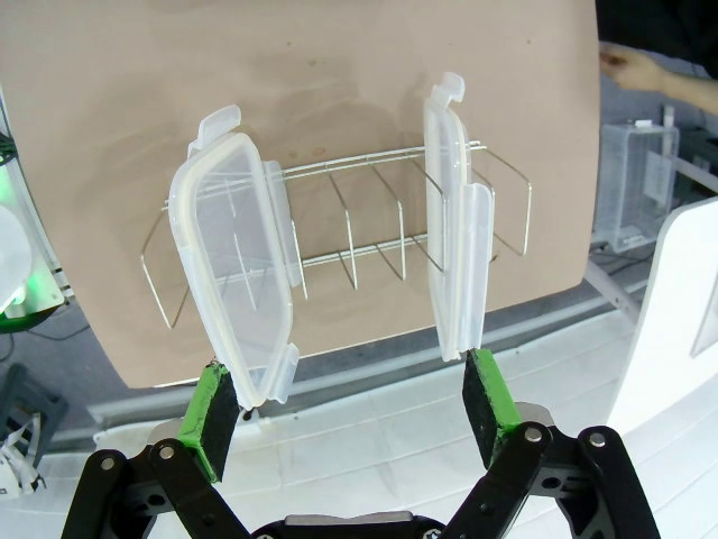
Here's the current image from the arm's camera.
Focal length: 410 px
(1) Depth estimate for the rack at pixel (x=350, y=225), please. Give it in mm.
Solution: 387
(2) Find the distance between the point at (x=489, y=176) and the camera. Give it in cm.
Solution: 38.7
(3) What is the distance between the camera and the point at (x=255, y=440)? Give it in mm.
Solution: 1554
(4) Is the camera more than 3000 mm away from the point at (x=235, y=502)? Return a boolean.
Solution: false
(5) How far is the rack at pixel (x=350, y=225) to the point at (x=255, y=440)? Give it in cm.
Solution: 144.3
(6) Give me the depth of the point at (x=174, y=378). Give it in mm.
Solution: 434
